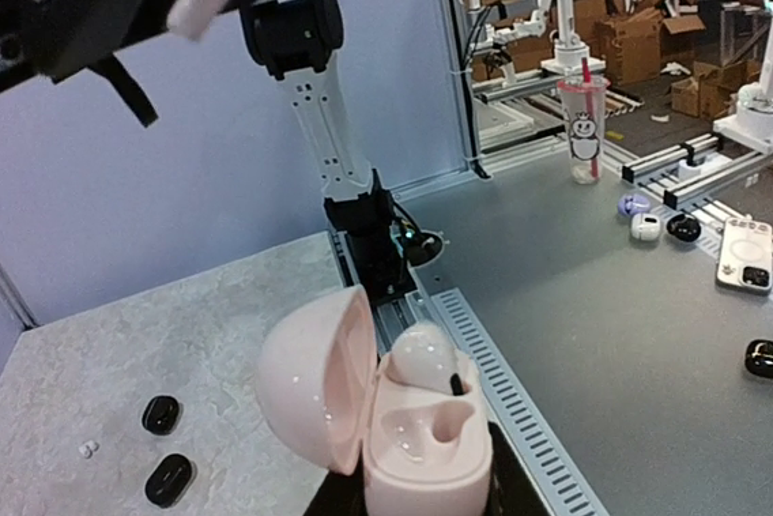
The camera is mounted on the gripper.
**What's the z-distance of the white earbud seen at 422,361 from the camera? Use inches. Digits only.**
3.3

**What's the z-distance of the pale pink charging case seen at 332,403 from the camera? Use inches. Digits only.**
2.6

